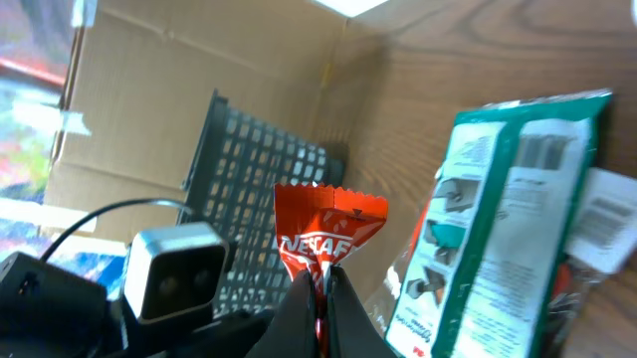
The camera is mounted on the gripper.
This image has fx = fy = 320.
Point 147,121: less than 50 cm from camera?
no
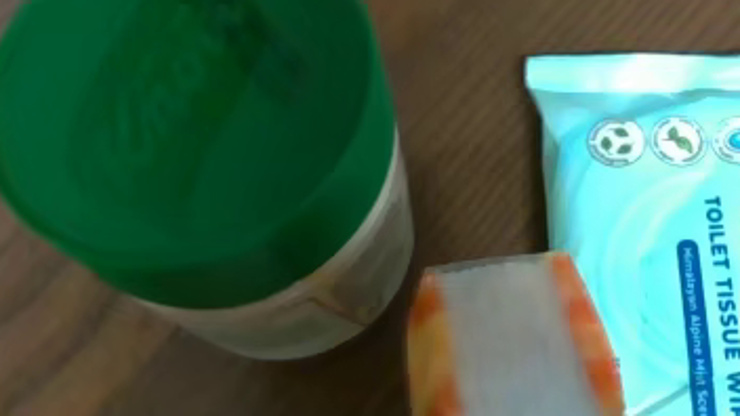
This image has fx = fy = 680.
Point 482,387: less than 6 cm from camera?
no
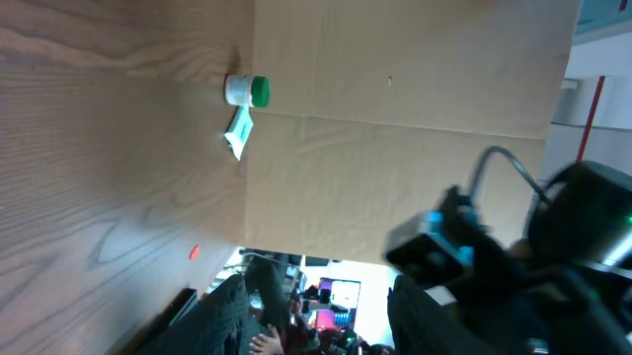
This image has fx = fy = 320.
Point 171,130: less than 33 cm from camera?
no
